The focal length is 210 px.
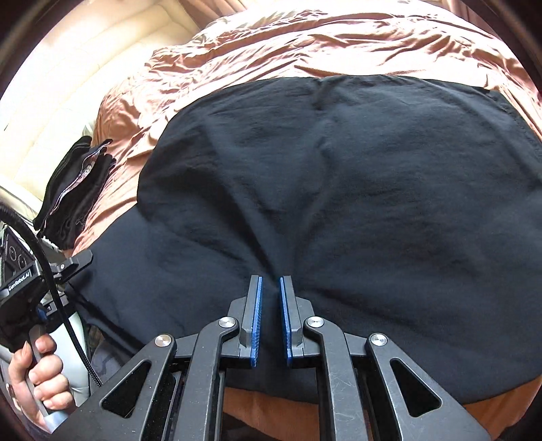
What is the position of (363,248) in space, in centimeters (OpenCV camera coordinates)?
(4.9, 0.8, 10.6)

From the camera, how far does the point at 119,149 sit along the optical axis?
525 mm

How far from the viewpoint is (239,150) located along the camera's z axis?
160 mm

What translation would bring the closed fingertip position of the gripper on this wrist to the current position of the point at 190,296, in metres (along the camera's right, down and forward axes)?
(-0.054, 0.006, 0.002)

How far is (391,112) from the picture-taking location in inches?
4.74

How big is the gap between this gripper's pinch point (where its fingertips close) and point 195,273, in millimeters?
53

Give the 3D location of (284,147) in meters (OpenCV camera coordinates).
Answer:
(0.010, -0.063, 0.150)

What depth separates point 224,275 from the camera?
131 mm

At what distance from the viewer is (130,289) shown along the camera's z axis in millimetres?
139

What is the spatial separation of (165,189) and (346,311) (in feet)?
0.589

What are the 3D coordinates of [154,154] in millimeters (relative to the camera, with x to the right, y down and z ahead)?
(-132, -90, 207)

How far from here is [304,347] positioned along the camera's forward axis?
0.226 ft

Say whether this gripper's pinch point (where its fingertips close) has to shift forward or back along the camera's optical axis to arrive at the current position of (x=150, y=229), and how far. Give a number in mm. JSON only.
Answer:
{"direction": "forward", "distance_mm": 42}

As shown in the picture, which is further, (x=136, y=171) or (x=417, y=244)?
(x=136, y=171)

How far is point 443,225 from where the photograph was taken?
0.282 ft

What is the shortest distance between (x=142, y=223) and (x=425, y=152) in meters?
0.235

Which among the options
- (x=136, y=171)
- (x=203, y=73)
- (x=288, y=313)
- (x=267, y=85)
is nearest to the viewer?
(x=288, y=313)

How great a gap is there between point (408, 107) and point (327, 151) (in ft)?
0.257

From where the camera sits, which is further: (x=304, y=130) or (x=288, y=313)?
(x=304, y=130)

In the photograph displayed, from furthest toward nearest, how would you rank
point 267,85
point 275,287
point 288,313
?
point 267,85
point 275,287
point 288,313

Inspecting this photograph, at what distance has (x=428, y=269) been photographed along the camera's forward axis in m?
0.088

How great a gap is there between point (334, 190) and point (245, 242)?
0.063 m

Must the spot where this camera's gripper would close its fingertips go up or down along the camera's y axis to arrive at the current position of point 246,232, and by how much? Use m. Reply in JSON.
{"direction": "up", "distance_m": 0.037}

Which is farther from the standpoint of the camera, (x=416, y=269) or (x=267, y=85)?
(x=267, y=85)

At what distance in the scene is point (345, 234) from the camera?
0.111 meters

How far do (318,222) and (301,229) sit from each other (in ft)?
0.035

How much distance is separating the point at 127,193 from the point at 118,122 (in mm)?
486
